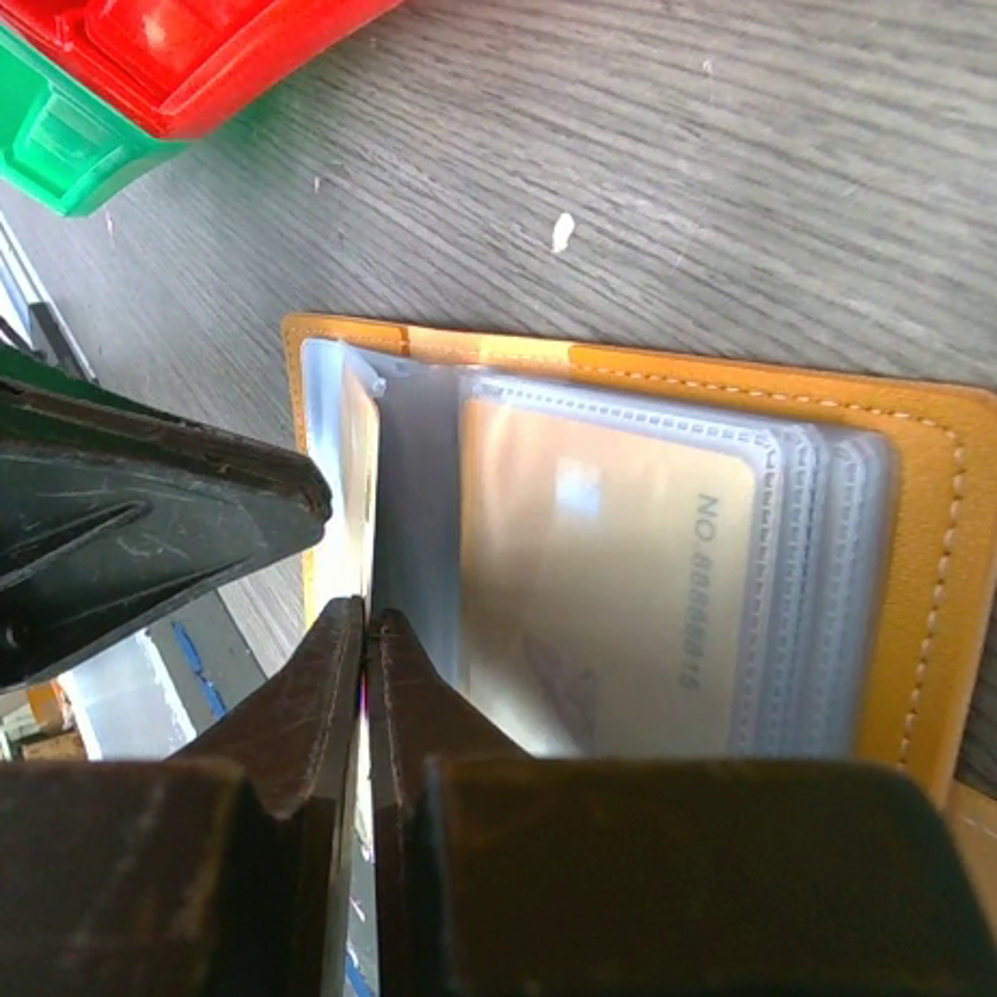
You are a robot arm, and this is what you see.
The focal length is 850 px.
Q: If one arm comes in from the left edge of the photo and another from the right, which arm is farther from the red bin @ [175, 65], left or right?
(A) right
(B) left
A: A
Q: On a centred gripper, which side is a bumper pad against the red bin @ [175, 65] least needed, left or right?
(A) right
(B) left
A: A
